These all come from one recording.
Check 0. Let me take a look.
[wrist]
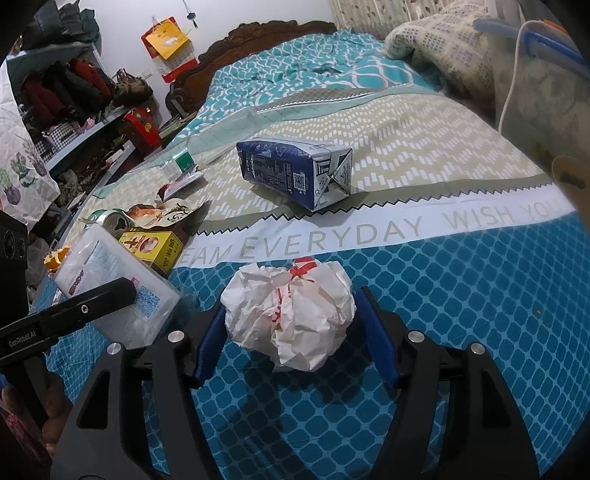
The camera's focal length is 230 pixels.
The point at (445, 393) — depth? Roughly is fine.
That's 7 cm.
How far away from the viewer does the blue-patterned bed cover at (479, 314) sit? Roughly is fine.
Close to 9 cm.
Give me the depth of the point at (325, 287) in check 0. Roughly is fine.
The camera is 10 cm from the point at (325, 287) in check 0.
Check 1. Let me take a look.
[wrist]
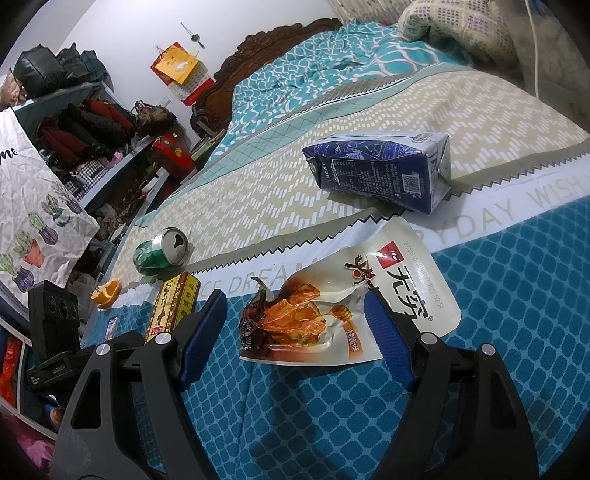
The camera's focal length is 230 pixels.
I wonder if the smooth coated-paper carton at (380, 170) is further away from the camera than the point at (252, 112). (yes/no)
no
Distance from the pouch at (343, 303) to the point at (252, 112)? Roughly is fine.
Roughly 106 cm.
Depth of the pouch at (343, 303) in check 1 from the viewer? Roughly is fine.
Looks like 12 cm.
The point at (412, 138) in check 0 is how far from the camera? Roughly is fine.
Maybe 23 cm.
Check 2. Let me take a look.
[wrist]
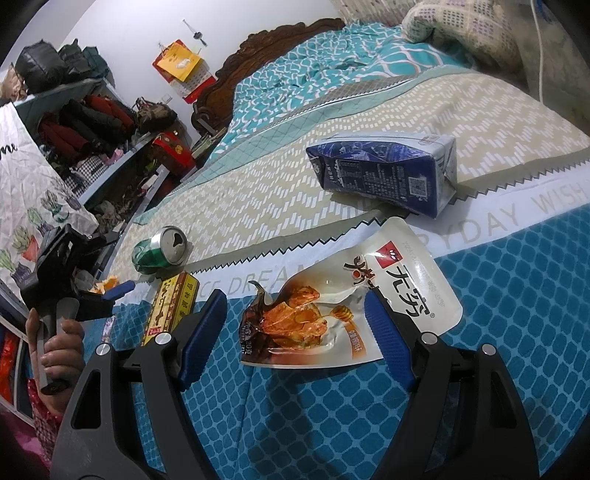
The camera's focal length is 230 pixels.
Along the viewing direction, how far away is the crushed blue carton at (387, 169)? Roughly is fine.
Depth: 13 cm.
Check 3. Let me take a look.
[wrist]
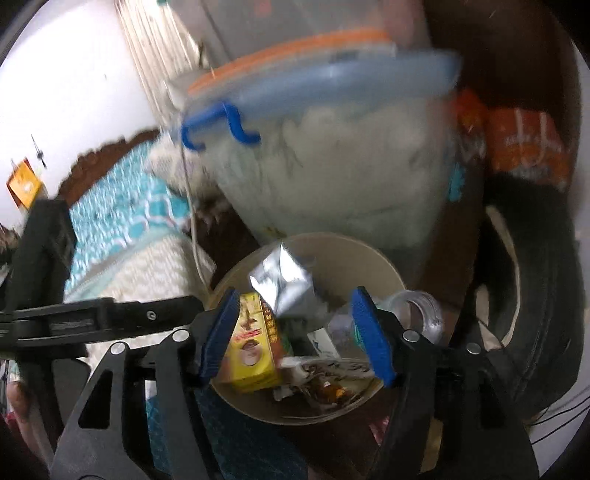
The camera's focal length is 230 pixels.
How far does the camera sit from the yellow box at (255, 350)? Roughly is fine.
It's about 18 cm away.
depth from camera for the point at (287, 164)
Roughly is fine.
I'd estimate 25 cm.
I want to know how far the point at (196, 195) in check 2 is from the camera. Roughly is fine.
The camera is 49 cm from the point at (196, 195) in check 2.
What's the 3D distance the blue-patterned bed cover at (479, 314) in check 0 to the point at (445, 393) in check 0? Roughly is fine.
Around 5 cm.
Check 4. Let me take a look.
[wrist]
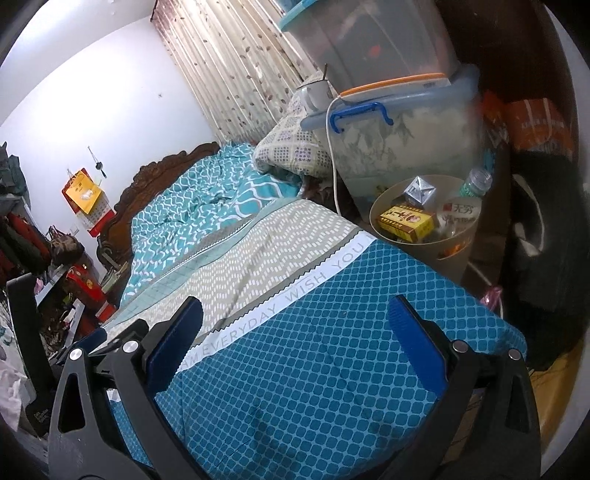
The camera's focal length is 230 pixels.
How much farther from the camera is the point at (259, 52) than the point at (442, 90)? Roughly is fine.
90 cm behind.
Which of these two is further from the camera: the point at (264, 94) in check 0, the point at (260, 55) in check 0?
The point at (260, 55) in check 0, by depth.
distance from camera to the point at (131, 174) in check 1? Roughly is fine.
Depth: 149 cm.
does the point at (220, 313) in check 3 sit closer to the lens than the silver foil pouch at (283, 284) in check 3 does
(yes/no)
yes
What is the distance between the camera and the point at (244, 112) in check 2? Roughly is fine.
Its depth is about 99 cm.
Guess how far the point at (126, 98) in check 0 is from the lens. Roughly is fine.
Around 129 cm.
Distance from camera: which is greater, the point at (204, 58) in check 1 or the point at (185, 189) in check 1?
Probably the point at (204, 58) in check 1.
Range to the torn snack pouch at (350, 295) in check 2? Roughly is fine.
The depth is 12 cm.
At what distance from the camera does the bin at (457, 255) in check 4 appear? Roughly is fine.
Roughly 30 cm from the viewpoint.
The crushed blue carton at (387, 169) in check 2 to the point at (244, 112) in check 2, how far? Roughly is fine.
approx 108 cm
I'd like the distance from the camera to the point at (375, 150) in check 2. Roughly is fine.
Depth: 14 cm.
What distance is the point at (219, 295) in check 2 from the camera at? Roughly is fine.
Maybe 11 cm.
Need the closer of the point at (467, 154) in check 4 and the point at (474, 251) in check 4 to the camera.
The closer one is the point at (467, 154) in check 4.
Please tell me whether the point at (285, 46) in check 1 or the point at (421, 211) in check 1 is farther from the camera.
Farther: the point at (285, 46) in check 1
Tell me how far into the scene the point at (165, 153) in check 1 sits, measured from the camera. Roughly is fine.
About 168 cm.
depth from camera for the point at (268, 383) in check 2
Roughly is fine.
That's 12 cm.
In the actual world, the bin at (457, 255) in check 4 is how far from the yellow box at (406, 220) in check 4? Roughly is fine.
11 cm or so.
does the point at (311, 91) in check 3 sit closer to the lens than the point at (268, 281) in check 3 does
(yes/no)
yes
